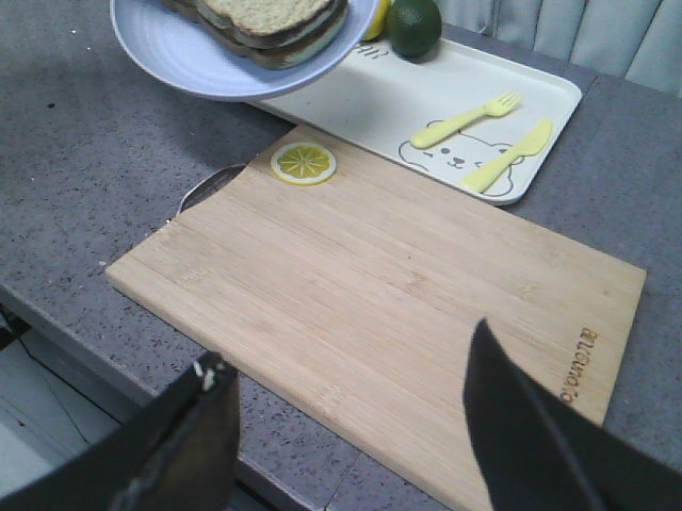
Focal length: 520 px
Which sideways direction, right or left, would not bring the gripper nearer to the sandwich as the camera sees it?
right
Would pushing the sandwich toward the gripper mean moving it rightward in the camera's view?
yes
